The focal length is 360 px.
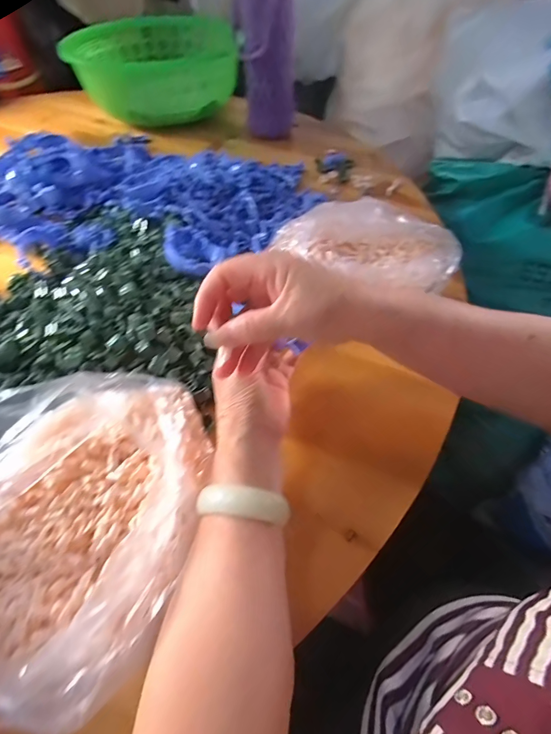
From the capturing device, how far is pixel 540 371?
0.27 m

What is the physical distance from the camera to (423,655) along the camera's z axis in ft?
1.03

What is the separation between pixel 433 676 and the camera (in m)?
0.28

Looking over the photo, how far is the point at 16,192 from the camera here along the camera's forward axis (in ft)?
1.73

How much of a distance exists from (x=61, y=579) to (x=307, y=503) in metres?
0.19

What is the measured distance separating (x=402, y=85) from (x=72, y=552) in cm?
101.8

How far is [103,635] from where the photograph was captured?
234 millimetres

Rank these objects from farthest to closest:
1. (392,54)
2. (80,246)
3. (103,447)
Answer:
(392,54) > (80,246) > (103,447)

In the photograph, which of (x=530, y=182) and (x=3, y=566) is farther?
(x=530, y=182)

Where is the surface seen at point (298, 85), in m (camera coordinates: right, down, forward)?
(0.071, -0.862, 1.108)

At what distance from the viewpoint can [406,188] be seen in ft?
2.02

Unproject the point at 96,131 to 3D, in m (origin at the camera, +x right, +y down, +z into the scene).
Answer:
(-0.383, -0.504, 0.774)

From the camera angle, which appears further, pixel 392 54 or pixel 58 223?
pixel 392 54

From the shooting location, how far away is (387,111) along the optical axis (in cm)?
83.7

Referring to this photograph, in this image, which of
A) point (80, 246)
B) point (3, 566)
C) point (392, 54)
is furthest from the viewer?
point (392, 54)

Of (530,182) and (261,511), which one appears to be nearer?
(261,511)

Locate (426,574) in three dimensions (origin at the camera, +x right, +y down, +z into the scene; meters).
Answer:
(0.287, 0.395, 0.687)

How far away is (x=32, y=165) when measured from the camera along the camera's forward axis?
1.790 ft

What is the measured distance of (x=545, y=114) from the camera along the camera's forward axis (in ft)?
1.74

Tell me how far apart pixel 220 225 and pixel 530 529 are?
40.71 inches

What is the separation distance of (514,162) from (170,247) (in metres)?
0.60

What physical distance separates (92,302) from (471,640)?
45.8 cm

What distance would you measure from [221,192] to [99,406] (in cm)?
35.2
